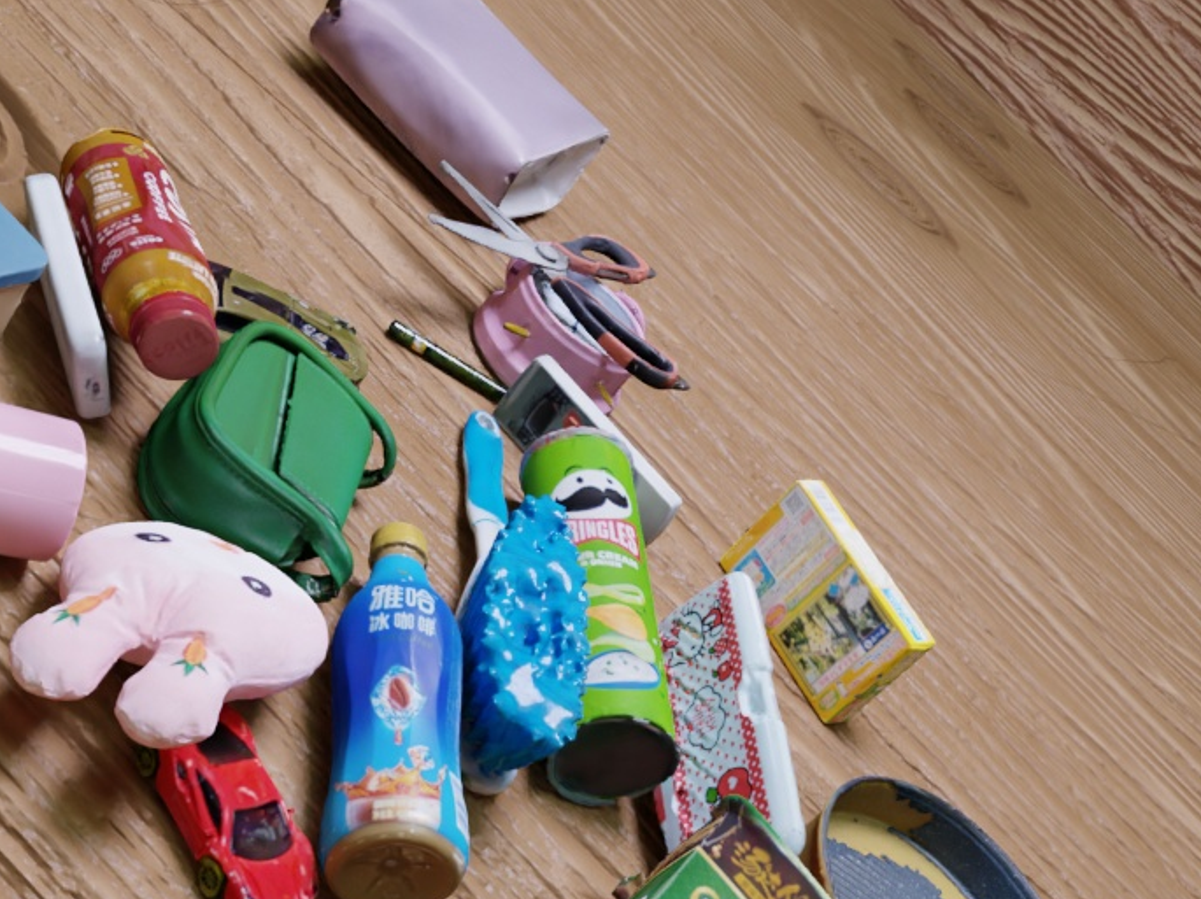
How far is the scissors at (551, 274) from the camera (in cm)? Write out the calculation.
Edge pixels: (439, 164), (689, 386)
Real size across the line of sight ≈ 22.5 cm
Size in the image = √((689 - 439)² + (386 - 164)²) = 334 px
Focal length ≈ 1610 px
Distance = focal length · real size / size in the image = 1610 · 22.5 / 334 = 108.5 cm
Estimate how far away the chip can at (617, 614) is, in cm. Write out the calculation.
Edge pixels: (579, 425), (613, 803)
Real size across the line of sight ≈ 21.3 cm
Size in the image = √((613 - 579)² + (803 - 425)²) = 380 px
Distance = focal length · real size / size in the image = 1610 · 21.3 / 380 = 90.2 cm
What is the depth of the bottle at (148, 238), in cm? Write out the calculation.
Edge pixels: (89, 135), (196, 376)
Real size across the line of sight ≈ 13.6 cm
Size in the image = √((196 - 89)² + (376 - 135)²) = 264 px
Distance = focal length · real size / size in the image = 1610 · 13.6 / 264 = 82.9 cm
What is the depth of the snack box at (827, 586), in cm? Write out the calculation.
Edge pixels: (763, 514), (884, 688)
Real size across the line of sight ≈ 13.9 cm
Size in the image = √((884 - 763)² + (688 - 514)²) = 212 px
Distance = focal length · real size / size in the image = 1610 · 13.9 / 212 = 105.6 cm
